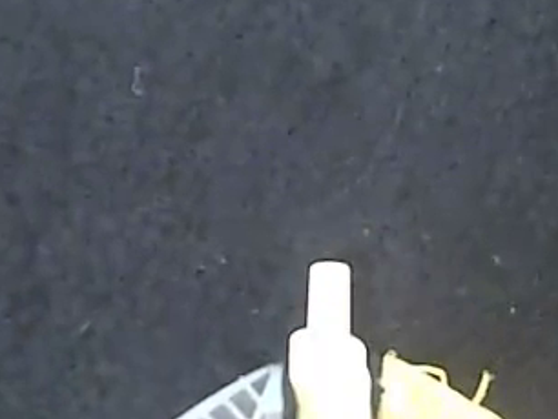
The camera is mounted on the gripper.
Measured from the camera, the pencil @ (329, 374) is 4.6 inches away.
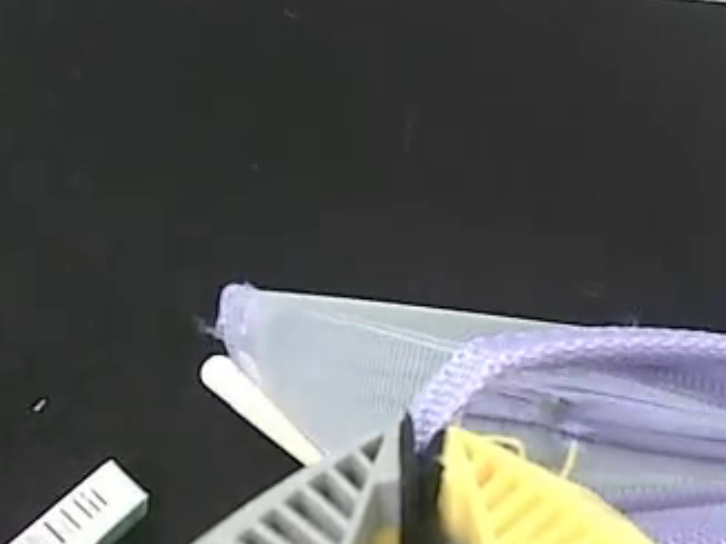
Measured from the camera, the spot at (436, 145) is 15.7 inches away.
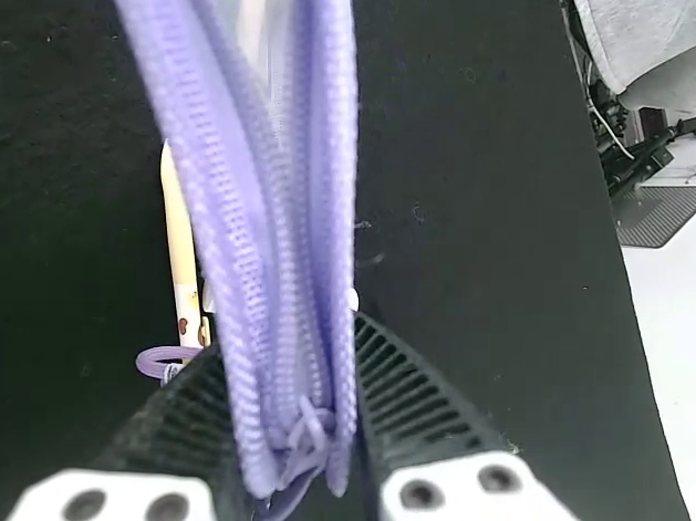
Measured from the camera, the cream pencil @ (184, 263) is 9.5 inches away.
